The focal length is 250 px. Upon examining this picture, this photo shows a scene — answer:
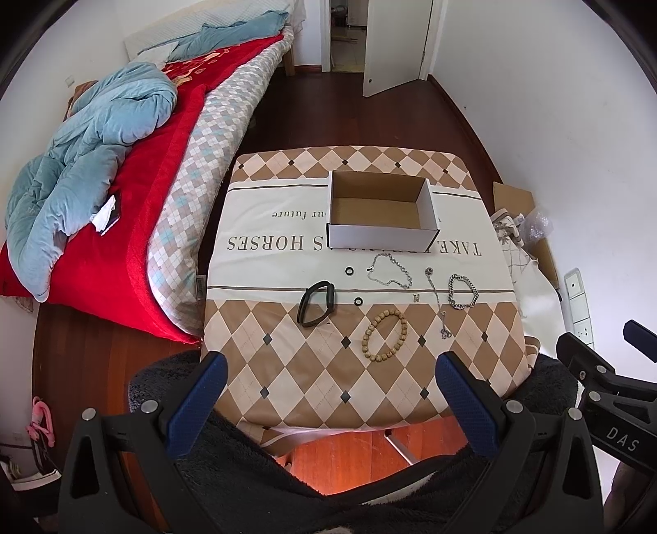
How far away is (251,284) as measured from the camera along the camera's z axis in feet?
1.347

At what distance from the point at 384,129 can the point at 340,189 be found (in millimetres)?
1114

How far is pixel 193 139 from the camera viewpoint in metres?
0.547

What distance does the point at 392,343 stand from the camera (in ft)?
1.221

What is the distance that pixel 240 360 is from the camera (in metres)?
0.362

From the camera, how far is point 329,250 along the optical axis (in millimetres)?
436

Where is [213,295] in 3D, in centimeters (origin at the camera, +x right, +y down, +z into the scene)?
(-20.2, 3.0, 40.3)

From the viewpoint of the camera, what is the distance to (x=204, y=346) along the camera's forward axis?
0.368 m

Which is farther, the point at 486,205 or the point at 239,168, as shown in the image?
the point at 486,205

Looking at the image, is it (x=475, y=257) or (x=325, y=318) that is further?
(x=475, y=257)

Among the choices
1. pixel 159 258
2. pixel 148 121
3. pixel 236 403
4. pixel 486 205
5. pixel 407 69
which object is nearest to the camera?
pixel 236 403

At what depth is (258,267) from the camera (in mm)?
423

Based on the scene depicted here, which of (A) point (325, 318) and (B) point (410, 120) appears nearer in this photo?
(A) point (325, 318)

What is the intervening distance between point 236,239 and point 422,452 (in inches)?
32.84

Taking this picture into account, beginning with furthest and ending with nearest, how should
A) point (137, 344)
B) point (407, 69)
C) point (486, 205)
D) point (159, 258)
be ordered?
point (407, 69)
point (486, 205)
point (137, 344)
point (159, 258)

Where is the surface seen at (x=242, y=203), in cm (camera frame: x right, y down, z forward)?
(-18.0, -15.3, 48.0)

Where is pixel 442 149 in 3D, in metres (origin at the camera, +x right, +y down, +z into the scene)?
(0.641, -0.743, 1.217)

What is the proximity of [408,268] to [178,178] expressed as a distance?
0.549 meters

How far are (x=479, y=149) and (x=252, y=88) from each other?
1.268m

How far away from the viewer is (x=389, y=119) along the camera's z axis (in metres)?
1.321

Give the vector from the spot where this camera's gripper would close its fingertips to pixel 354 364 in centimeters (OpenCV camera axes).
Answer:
(3.6, 9.4, 23.0)

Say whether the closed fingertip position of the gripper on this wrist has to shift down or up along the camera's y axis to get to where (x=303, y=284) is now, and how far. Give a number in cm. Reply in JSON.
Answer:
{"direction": "up", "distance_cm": 2.5}

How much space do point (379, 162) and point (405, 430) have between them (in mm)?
787

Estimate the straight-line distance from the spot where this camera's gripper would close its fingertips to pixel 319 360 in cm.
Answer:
24.9

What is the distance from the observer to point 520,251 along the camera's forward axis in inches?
29.17

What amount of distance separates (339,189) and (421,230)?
0.584ft

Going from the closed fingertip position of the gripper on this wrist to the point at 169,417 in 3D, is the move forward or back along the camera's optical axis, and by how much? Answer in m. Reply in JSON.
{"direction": "back", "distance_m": 0.072}
